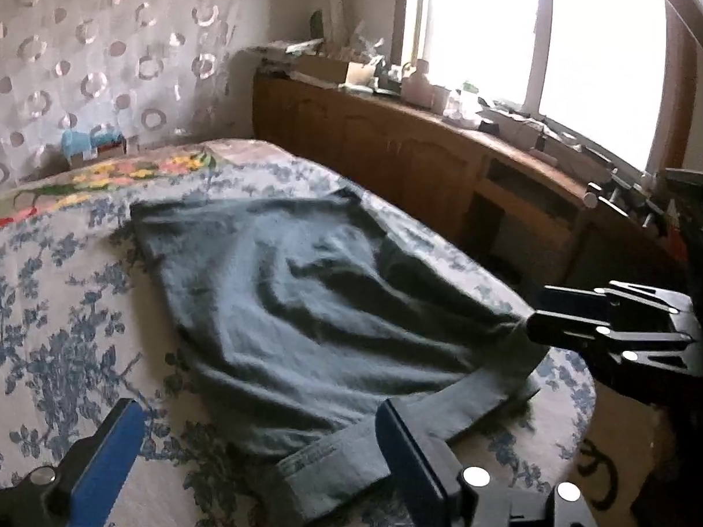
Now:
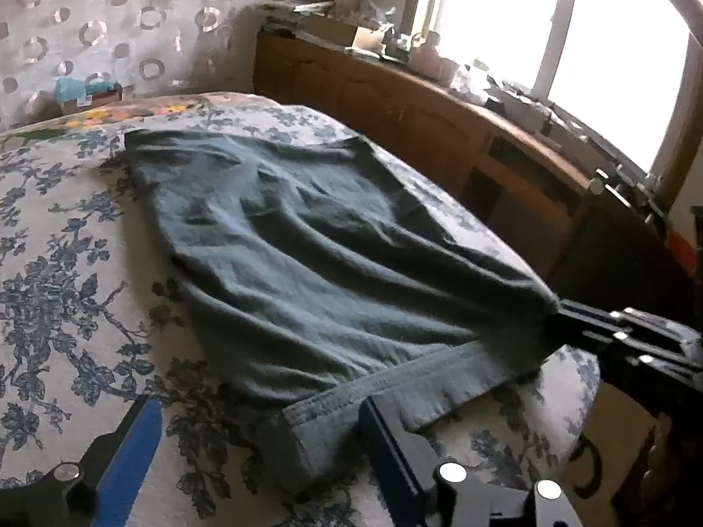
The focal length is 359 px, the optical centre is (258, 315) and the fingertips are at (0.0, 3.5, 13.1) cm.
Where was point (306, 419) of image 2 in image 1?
[295, 470]
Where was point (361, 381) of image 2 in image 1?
[344, 431]
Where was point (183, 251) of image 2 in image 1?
[188, 323]
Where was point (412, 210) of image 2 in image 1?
[403, 259]
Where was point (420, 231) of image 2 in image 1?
[410, 280]
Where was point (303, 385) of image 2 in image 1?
[293, 441]
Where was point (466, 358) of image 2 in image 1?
[447, 401]
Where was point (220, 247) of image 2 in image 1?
[219, 317]
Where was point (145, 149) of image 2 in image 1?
[150, 221]
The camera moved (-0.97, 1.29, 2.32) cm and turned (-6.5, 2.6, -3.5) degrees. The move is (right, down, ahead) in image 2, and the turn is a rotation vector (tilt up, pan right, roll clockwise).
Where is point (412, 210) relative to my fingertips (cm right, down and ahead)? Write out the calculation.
Match in image 1: (403, 259)
Lens distortion: too large to triangulate
Estimated depth: about 25.1 cm
Right of the camera: about 12.0 cm
Down from the camera: about -8.1 cm
Offset = (right, down, depth) - fingertips = (12.0, -8.1, 25.1) - (0.0, 3.5, 13.1) = (12.0, -11.6, 12.0) cm
Would closing now pinch that exact spot? no
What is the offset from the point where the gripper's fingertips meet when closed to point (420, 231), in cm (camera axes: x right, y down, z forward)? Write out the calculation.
Match in image 1: (410, 280)
Lens distortion: too large to triangulate
Estimated depth: about 23.7 cm
Right of the camera: about 11.8 cm
Down from the camera: about -6.1 cm
Offset = (right, down, depth) - fingertips = (11.8, -6.1, 23.7) - (0.0, 3.5, 13.1) = (11.8, -9.6, 10.6) cm
Would closing now pinch that exact spot? no
